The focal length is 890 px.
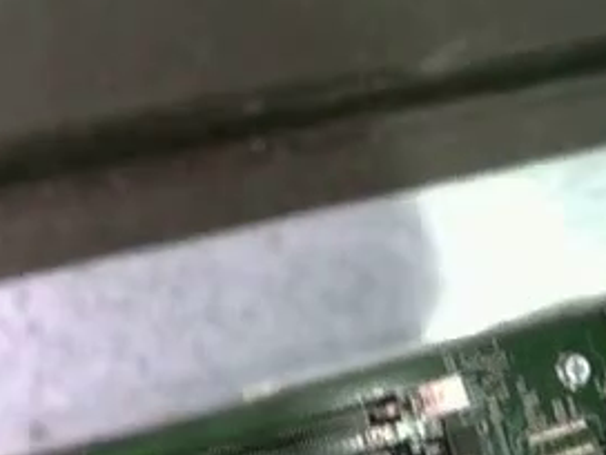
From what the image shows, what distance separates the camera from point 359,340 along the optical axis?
1.37 inches

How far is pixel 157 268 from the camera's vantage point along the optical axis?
3.3 cm

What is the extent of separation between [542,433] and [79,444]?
0.598 feet

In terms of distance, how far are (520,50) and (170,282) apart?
0.018 metres

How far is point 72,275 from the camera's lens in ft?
0.105

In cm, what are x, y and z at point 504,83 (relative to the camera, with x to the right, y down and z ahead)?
(0.8, -0.6, 3.9)

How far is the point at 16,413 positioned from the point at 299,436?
155 mm

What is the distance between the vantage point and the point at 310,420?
182 millimetres

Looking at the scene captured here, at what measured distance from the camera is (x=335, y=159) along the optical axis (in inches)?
1.43

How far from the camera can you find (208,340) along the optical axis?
3.3cm

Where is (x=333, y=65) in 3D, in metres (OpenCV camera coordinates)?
(0.001, -0.006, 0.036)

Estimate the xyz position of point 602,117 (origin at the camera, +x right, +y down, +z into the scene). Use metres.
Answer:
(0.013, -0.005, 0.040)

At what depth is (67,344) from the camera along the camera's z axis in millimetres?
31

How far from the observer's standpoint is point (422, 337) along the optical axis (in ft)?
0.117

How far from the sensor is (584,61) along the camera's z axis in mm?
40
